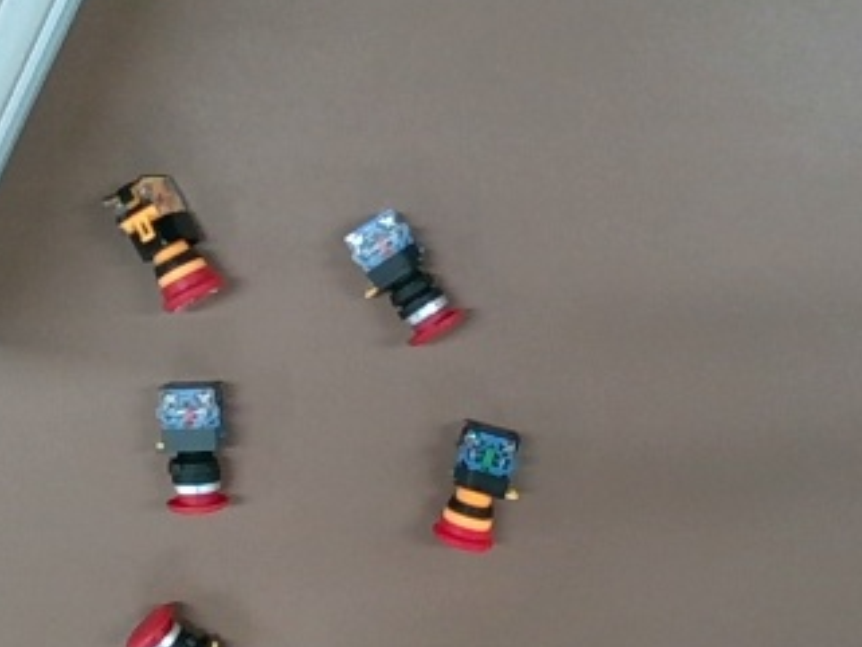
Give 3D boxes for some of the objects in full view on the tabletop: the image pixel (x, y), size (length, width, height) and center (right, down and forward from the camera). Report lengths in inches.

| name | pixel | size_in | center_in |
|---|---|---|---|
| small toy figure | [154, 216] | [3.0, 1.4, 1.4] | [-5.9, -1.9, 23.9] |
| small toy figure | [385, 248] | [3.1, 1.4, 1.2] | [-0.6, -1.1, 24.3] |

